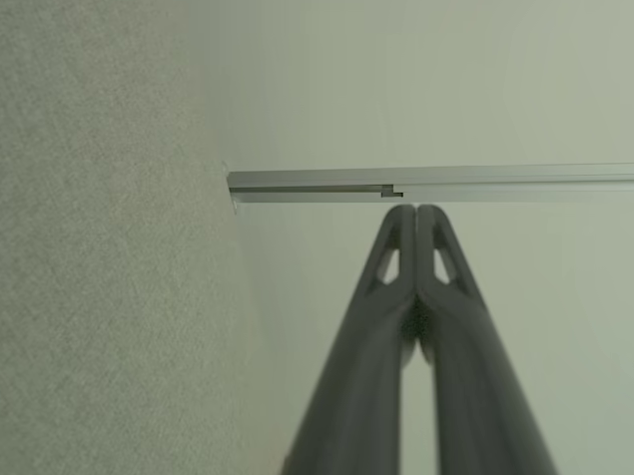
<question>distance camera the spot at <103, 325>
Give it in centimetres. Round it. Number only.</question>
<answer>27</answer>
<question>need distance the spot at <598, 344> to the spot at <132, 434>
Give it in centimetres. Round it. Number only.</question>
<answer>68</answer>
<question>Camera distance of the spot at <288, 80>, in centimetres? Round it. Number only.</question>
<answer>61</answer>
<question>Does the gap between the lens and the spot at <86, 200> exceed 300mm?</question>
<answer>No</answer>
